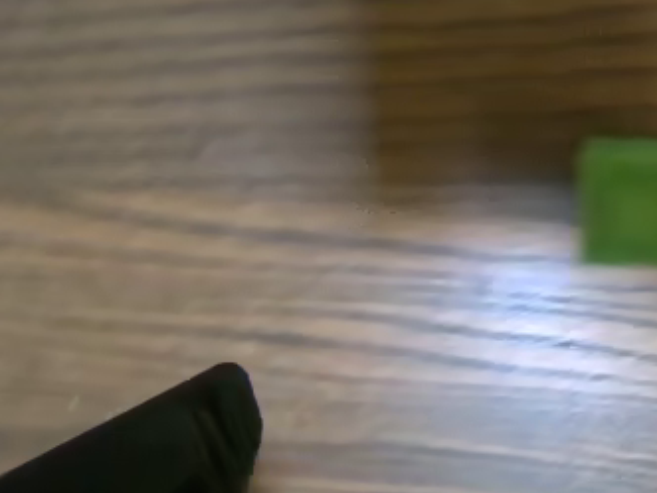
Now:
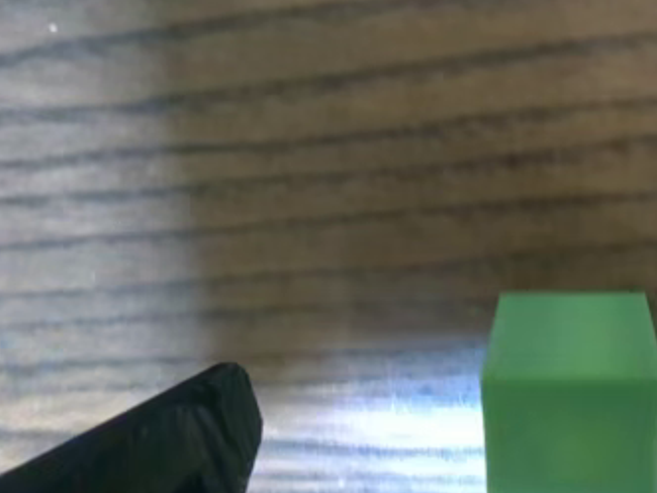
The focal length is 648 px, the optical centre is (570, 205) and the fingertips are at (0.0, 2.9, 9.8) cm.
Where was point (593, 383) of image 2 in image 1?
[655, 166]
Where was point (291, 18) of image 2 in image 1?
out of view
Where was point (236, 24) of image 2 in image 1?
out of view
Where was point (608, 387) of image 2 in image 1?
out of view
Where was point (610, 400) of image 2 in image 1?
out of view
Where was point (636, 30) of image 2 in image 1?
out of view
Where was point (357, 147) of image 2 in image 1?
[498, 30]
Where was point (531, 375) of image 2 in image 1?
[614, 158]
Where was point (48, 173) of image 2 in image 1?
[294, 38]
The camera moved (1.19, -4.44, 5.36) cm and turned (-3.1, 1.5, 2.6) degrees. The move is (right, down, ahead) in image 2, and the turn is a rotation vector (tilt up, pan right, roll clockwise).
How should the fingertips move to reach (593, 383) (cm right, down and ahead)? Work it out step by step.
Match in image 1: (655, 166)
Lens distortion: small
With the camera's turn undone = (655, 166) rotated by (3.1, -1.5, -2.6) degrees = (636, 127)
Parallax in y = 127 - 383 = -256 px
Pixels from centre = 127 - 205 = -78 px
Depth = (focal length * move down - pixels from centre * move ahead) / parallax = (648 * (-4.44) - (-78) * 5.36) / (-256) = (-2877.12 - (-418.08)) / (-256) = -2459.04 / (-256) = 9.6 cm
Right of the camera = (x - centre x) * depth / focal length = (593 - 570) * 9.6 / 648 = 0.3 cm
Down from the camera = (y - centre y) * depth / focal length = (383 - 205) * 9.6 / 648 = 2.6 cm
Offset = (right, down, depth) - fingertips = (0.3, 2.6, 9.6) - (0.0, 2.9, 9.8) = (0.3, -0.3, -0.2) cm
Would closing now pinch that exact spot? yes
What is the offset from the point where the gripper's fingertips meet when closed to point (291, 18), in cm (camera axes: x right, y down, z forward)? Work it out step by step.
Match in image 1: out of view, so can't triangulate
Depth: about 10.7 cm
Right of the camera = (x - centre x) * depth / focal length = (291 - 570) * 10.7 / 648 = -4.6 cm
Down from the camera = (y - centre y) * depth / focal length = (18 - 205) * 10.7 / 648 = -3.1 cm
Offset = (right, down, depth) - fingertips = (-4.6, -3.1, 10.7) - (0.0, 2.9, 9.8) = (-4.6, -6.0, 0.9) cm
Would closing now pinch that exact spot? no
